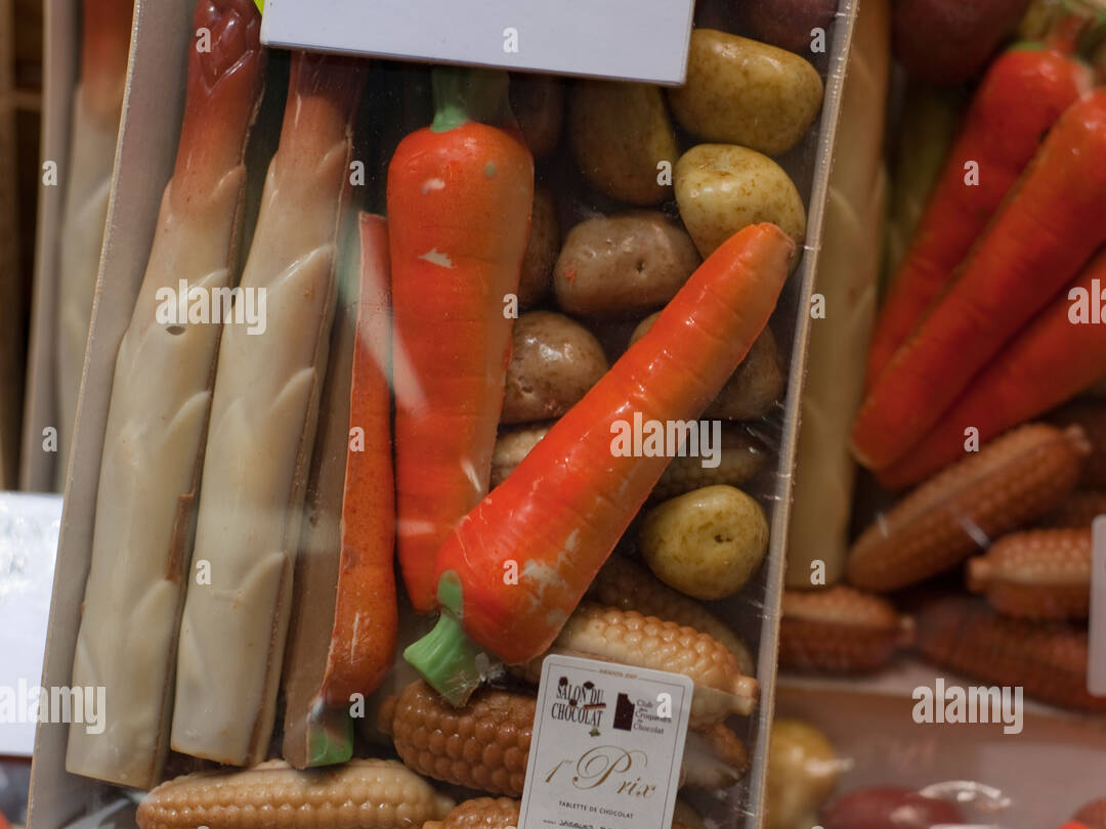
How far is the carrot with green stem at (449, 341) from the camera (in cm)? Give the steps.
Edge pixels: (435, 70), (435, 591)
Actual size: about 12.3 cm
Size in pixels = 591 - 70 = 521 px
Focal length: about 1770 px
Depth = focal length * actual size / size in pixels = 1770 * 12.3 / 521 = 41.8 cm
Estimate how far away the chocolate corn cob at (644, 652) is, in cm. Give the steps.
Edge pixels: (574, 611), (751, 709)
Actual size: about 4.7 cm
Size in pixels = sqrt((751 - 574)^2 + (709 - 611)^2) = 202 px
Depth = focal length * actual size / size in pixels = 1770 * 4.7 / 202 = 41.2 cm
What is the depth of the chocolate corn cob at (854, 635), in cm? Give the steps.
Edge pixels: (780, 630), (914, 630)
Actual size: about 3.7 cm
Size in pixels = 914 - 780 = 134 px
Depth = focal length * actual size / size in pixels = 1770 * 3.7 / 134 = 48.9 cm
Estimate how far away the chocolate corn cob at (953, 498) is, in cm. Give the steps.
Edge pixels: (846, 579), (1086, 437)
Actual size: about 7.5 cm
Size in pixels = sqrt((1086 - 846)^2 + (579 - 437)^2) = 279 px
Depth = focal length * actual size / size in pixels = 1770 * 7.5 / 279 = 47.6 cm
